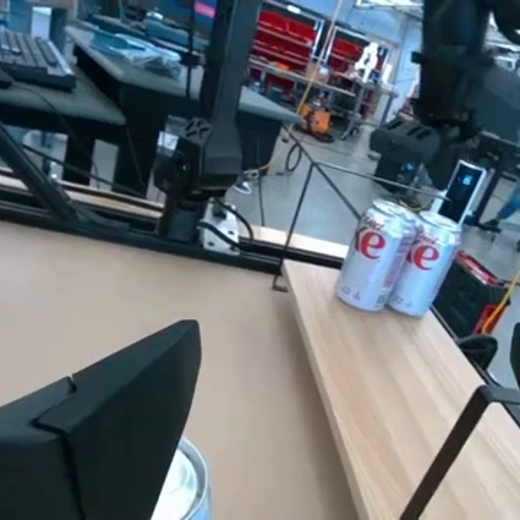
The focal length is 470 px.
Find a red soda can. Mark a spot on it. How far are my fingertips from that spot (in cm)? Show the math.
Where the fingertips would meet: pixel (361, 342), depth ~ 10.9 cm
Red soda can: pixel (429, 259), depth ~ 55.3 cm
Ahead = object depth - fingertip depth = 55.3 - 10.9 = 44.4 cm
Right of the fingertips ~ 12.3 cm
Down from the fingertips ~ -2.2 cm
Straight-line distance = sqrt(ahead**2 + right**2 + down**2) = sqrt(44.4**2 + 12.3**2 + (-2.2)**2) = 46.1 cm
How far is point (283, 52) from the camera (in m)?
4.386
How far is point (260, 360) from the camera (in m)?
0.494
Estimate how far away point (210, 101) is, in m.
0.552
